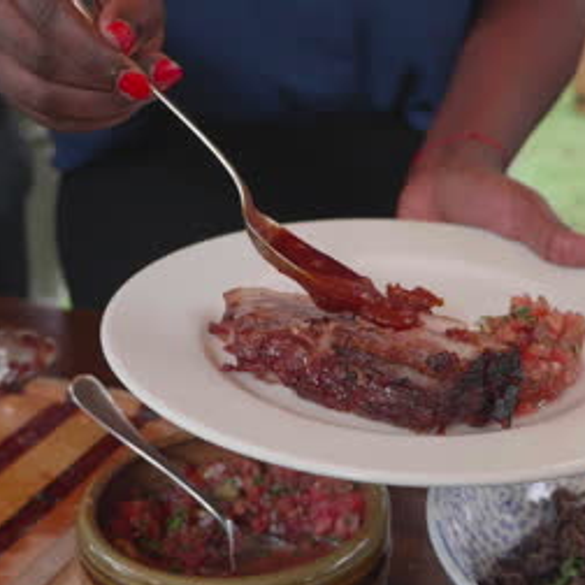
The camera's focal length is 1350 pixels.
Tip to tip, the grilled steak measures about 13.3 cm.
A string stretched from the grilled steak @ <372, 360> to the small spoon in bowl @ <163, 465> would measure 9.8 cm.
